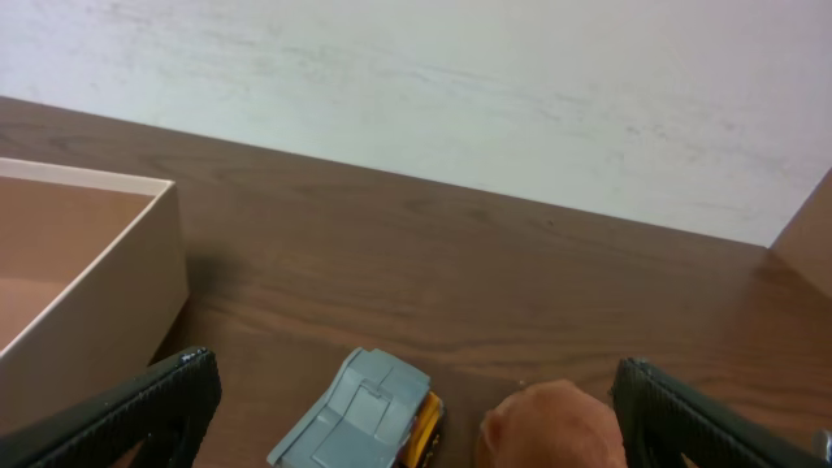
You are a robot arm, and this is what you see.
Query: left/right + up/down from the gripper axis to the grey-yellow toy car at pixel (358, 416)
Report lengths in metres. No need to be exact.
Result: Left: 0.03 m, then down: 0.09 m
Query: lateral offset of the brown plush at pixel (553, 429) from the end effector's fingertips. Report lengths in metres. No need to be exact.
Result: Right: 0.07 m
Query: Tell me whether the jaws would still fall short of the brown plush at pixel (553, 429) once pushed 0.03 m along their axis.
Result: Yes
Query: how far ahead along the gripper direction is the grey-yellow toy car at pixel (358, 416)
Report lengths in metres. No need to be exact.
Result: Roughly 0.07 m
